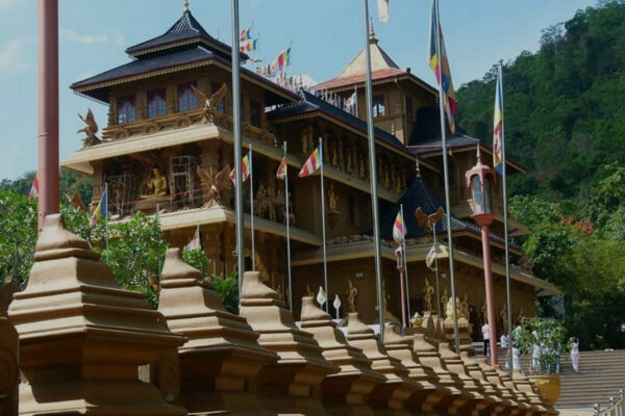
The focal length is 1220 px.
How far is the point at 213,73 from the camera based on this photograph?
51000 millimetres

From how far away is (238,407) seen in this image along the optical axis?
20.5ft

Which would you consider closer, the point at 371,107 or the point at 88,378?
the point at 88,378

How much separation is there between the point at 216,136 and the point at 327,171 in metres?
8.94

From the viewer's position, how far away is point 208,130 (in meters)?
48.7

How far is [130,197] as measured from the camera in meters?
52.2

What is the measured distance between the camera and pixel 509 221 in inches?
2894

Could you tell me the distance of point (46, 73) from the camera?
845 centimetres

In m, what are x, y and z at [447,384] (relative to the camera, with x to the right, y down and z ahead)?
(1.42, 1.85, 12.78)

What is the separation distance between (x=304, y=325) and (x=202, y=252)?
3440 cm

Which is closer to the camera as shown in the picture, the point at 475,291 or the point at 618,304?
the point at 475,291

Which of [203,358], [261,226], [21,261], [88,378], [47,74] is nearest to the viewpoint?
[88,378]

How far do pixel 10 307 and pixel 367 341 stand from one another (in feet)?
19.0

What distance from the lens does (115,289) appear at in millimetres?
5016

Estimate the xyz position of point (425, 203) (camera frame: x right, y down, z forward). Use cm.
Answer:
(567, -24, 6112)

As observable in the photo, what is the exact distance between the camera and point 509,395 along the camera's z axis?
62.5 feet

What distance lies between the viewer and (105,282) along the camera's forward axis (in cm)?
507

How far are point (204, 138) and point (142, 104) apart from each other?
500 cm

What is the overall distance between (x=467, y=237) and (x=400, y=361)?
51890 millimetres

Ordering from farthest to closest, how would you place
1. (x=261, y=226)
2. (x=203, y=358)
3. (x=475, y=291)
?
(x=475, y=291) → (x=261, y=226) → (x=203, y=358)

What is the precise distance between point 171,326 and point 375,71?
6490cm

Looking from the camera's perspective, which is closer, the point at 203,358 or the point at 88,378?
the point at 88,378

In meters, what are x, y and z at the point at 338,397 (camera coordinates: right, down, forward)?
(0.18, 1.35, 8.66)
